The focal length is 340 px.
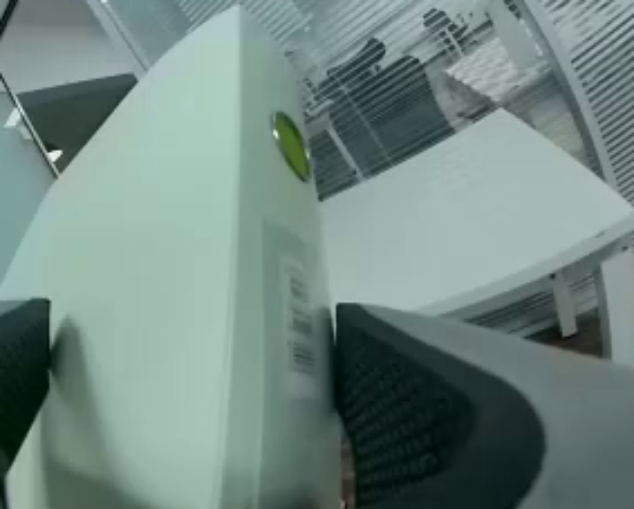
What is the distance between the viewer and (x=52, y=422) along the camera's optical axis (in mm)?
76

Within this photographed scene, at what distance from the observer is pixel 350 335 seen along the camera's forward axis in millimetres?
89

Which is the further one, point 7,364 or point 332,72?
point 332,72

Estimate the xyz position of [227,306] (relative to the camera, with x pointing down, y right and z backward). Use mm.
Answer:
(10, -16, -65)

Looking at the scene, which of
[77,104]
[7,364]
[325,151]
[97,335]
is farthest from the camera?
[77,104]

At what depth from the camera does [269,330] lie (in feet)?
0.240

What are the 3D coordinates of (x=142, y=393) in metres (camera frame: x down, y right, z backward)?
(0.031, -0.033, -0.066)

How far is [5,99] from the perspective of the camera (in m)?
1.128

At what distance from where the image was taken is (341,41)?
31.63 inches

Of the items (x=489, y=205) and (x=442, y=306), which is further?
(x=489, y=205)

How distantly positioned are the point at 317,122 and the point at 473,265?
24.30 inches

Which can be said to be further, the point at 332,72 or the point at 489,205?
the point at 332,72

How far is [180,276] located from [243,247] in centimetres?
1.6

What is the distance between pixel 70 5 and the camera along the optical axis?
1.004 meters

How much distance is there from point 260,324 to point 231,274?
1.2cm

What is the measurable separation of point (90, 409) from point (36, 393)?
2.2cm

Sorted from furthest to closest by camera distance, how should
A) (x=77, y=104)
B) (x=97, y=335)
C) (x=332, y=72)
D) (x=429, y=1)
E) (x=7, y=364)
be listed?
(x=77, y=104)
(x=332, y=72)
(x=429, y=1)
(x=97, y=335)
(x=7, y=364)

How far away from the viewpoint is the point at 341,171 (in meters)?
0.998

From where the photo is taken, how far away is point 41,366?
0.250 feet

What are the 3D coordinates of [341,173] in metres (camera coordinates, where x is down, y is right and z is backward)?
(-0.228, 0.077, -1.001)

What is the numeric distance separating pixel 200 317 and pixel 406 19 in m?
0.931

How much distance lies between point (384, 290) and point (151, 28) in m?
1.039

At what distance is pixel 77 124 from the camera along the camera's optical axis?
1810 mm
